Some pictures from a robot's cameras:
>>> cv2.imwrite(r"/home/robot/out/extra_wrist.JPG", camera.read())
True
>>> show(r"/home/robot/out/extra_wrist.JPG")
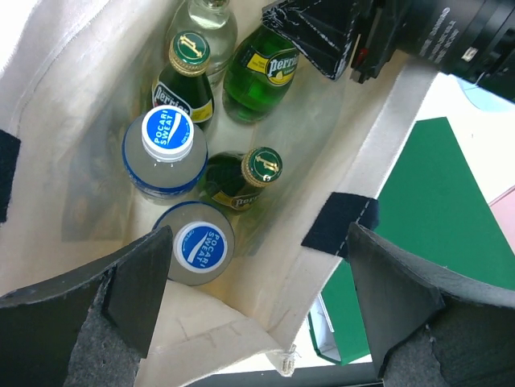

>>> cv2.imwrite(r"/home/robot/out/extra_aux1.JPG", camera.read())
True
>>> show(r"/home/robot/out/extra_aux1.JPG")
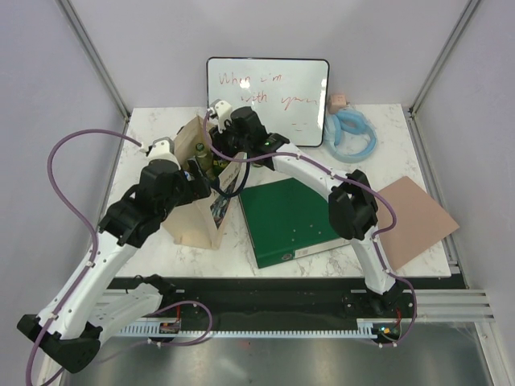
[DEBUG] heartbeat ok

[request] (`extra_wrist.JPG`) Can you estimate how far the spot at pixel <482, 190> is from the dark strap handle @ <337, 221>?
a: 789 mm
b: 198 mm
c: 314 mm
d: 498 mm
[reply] d
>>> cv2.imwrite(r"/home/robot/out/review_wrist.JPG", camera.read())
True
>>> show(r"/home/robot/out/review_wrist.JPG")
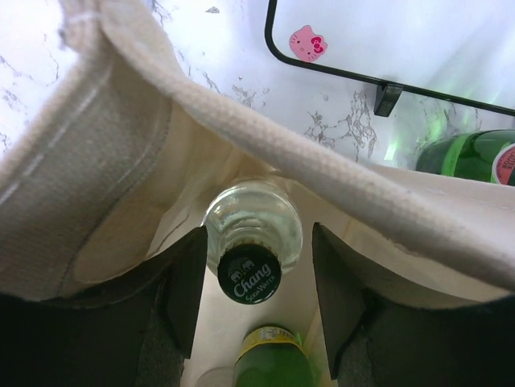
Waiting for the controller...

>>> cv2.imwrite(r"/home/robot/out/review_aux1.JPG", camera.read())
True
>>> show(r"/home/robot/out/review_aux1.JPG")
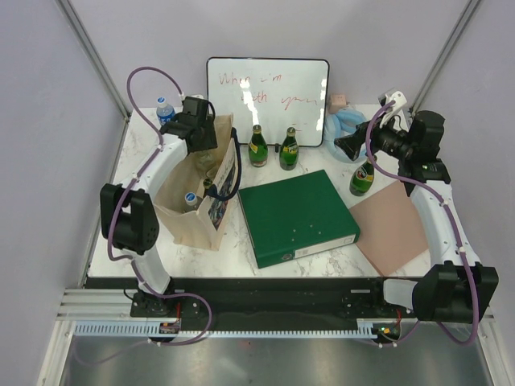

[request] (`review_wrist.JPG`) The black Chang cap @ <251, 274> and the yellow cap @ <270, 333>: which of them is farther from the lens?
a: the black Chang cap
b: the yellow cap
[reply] b
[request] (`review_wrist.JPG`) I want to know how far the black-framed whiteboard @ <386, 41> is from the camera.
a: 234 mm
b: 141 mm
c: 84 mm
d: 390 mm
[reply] a
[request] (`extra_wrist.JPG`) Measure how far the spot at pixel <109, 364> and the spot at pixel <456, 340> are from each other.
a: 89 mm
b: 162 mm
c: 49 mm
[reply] a
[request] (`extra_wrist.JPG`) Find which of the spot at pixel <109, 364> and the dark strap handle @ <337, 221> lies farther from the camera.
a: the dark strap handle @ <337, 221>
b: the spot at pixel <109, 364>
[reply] a
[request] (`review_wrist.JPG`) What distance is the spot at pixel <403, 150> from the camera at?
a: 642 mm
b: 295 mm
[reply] b
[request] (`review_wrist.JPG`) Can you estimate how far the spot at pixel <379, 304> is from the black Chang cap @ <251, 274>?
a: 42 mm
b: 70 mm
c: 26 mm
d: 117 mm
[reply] b
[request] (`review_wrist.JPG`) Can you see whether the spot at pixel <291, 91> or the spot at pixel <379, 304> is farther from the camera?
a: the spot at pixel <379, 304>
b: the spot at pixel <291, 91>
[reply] b
